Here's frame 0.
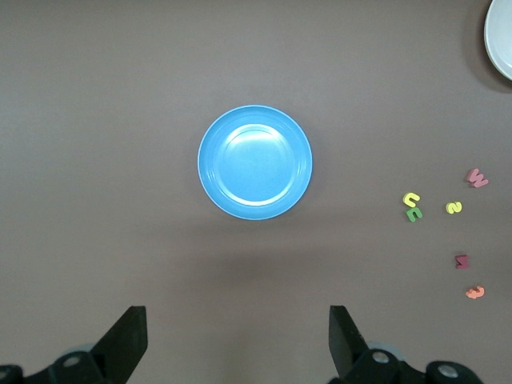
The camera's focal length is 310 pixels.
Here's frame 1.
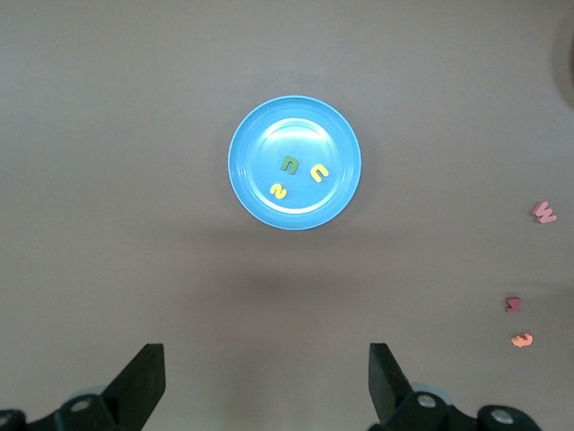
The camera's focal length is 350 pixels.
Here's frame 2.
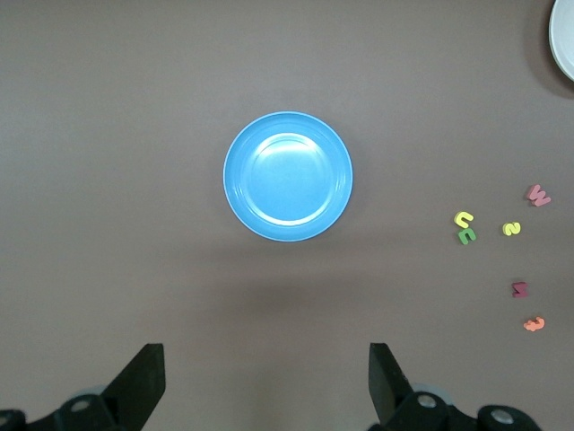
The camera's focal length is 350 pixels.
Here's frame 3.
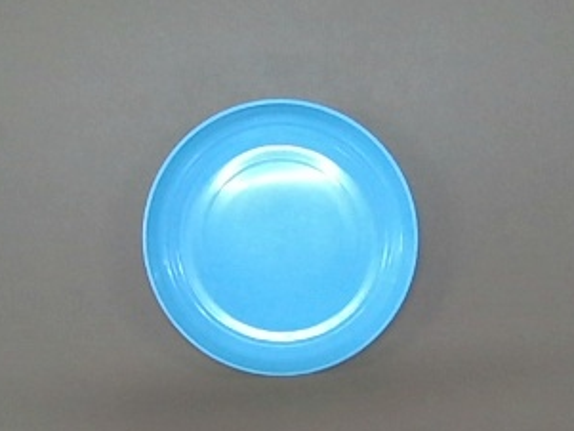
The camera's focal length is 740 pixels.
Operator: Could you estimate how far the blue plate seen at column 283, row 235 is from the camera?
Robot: The depth is 54.7 cm.
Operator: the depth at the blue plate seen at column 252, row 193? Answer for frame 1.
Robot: Estimated at 53.5 cm.
